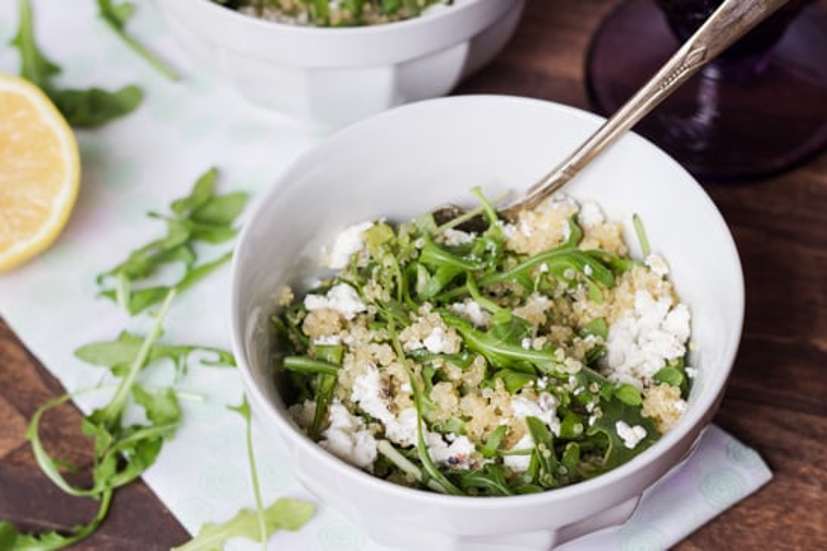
From the lens, the arugula leaf at (157,352) is about 560 mm away.
Between the bowl rim at (531,500) and point (184,396), the greater distance from the camera belongs to point (184,396).
The picture puts point (263,325) at a depth of 529 mm.
Point (591,296) sits 527 mm from the camera.
The vector from point (591,296) to the bowl rim at (531,500) has a length of 93 mm.
